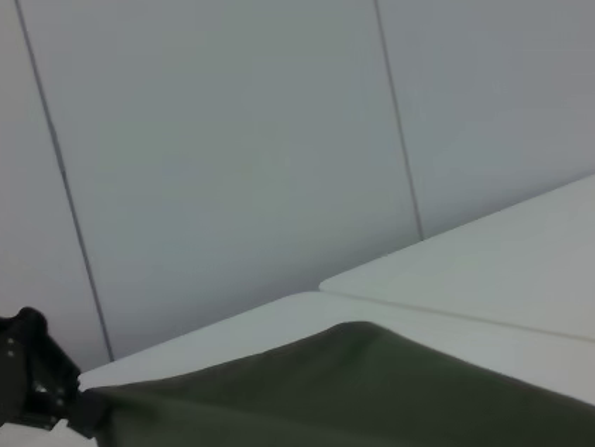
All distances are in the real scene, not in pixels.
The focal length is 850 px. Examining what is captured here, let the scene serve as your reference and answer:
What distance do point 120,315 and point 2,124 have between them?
8.41 inches

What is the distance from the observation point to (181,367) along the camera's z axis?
730 mm

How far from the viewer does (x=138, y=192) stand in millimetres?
826

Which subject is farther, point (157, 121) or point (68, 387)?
point (157, 121)

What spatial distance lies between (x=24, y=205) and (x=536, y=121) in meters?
0.632

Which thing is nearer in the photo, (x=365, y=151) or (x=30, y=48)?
(x=30, y=48)

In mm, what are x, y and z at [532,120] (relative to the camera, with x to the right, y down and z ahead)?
(290, -128, 1069)

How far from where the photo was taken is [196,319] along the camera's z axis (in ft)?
2.852

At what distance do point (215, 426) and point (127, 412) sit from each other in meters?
0.065

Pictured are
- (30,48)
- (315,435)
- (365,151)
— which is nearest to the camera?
(315,435)

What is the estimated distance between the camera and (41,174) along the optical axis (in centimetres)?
77.9

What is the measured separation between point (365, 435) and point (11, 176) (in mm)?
428

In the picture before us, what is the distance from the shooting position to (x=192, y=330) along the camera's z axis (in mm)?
867

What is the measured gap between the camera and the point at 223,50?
2.796 feet

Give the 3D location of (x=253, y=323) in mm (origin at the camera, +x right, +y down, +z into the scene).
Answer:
(-42, 95, 811)

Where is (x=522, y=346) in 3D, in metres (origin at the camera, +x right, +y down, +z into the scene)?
(0.158, 0.086, 0.615)

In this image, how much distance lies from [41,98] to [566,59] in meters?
0.654

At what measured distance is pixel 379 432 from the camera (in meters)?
0.510

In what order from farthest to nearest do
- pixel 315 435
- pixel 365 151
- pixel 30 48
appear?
1. pixel 365 151
2. pixel 30 48
3. pixel 315 435

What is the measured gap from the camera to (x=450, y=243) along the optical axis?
3.123 feet

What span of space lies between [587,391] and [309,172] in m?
0.453

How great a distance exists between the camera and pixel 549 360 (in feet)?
1.900

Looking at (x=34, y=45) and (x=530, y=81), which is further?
(x=530, y=81)
